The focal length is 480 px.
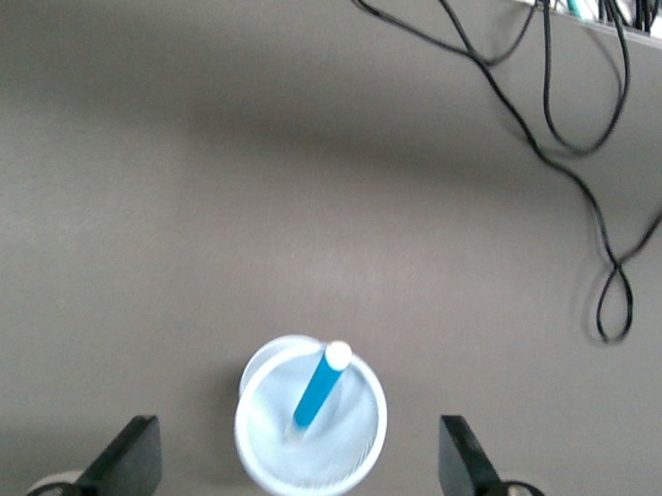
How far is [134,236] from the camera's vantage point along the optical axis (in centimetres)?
35.9

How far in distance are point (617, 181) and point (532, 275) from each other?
134 millimetres

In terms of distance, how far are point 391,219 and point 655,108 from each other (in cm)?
30.5

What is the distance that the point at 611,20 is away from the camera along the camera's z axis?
48.6 cm

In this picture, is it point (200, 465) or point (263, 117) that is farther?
point (263, 117)

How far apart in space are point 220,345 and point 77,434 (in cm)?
11.8

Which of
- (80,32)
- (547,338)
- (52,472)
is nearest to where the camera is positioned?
(52,472)

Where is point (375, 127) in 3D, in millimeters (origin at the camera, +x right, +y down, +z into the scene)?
(38, -104, 414)

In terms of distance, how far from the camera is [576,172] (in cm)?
45.1

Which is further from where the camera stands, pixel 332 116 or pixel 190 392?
pixel 332 116

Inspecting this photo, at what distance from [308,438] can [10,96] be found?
0.342m

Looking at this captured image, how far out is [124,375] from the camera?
1.129ft

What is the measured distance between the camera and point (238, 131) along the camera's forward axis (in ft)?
1.274

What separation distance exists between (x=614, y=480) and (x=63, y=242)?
50.1 cm

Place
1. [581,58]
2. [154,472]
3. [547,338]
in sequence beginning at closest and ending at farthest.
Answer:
[154,472] → [547,338] → [581,58]

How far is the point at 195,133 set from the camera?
1.248 ft

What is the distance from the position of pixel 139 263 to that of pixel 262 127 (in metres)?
0.147

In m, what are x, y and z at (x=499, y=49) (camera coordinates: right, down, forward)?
(0.157, -0.185, 0.452)

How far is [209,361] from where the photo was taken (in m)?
0.358

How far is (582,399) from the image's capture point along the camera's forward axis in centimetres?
41.9

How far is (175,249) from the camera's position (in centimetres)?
36.4

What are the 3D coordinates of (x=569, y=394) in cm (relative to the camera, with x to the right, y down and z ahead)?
(21.0, 13.0, 41.7)

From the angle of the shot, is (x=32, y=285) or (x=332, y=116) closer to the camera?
(x=32, y=285)
